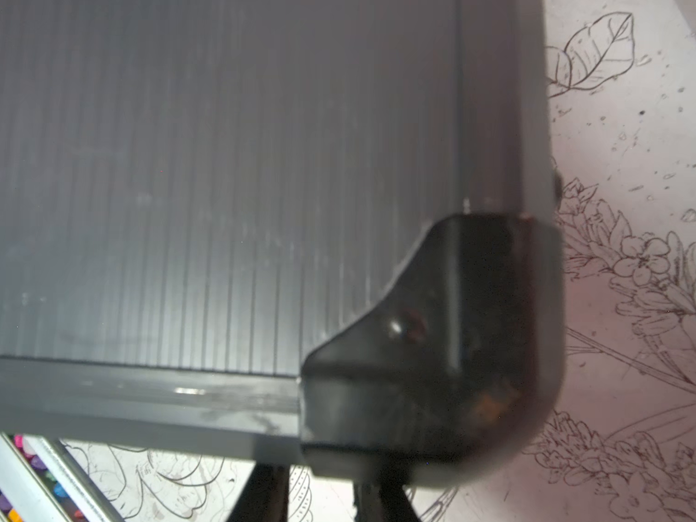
How much larger is the depth of pixel column 582, row 351 than that of pixel column 175, row 88, in centimeters? Round it. 9 centimetres
How much larger is the depth of pixel column 669, row 87 than that of pixel column 30, row 229, in centimeters? Round it. 9 centimetres
Between pixel column 148, row 149 and pixel column 259, row 501, how far is it, in centimeters? Round it. 8 centimetres
Pixel column 669, row 87 to pixel column 294, row 231, how far, in centimeters? Round it. 20 centimetres
Need depth of pixel column 148, row 149 from the camera. Answer in centimeters. Round it. 7 centimetres
